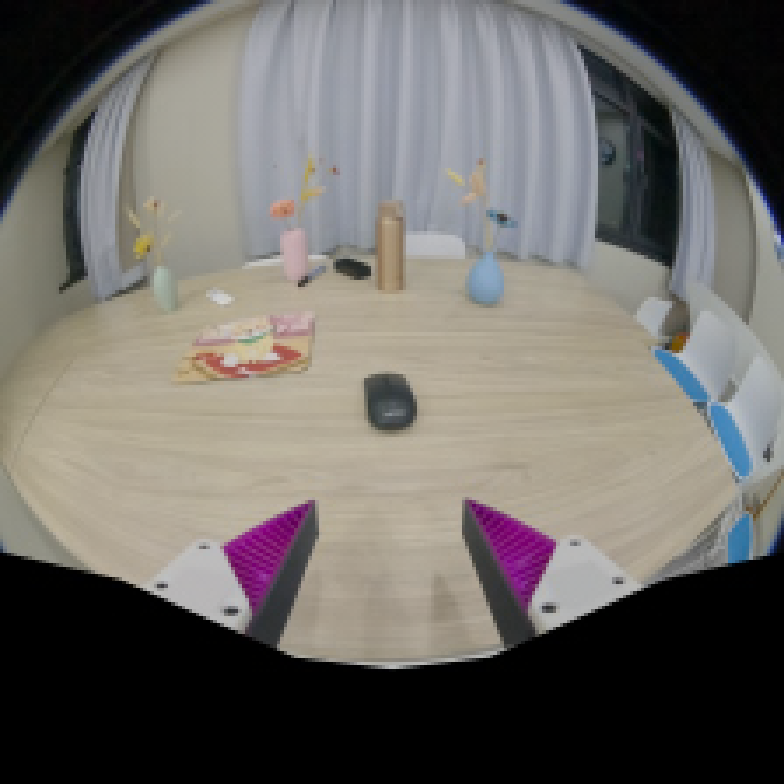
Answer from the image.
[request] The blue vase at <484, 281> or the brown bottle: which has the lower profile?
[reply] the blue vase
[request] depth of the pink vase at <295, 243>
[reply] 27 inches
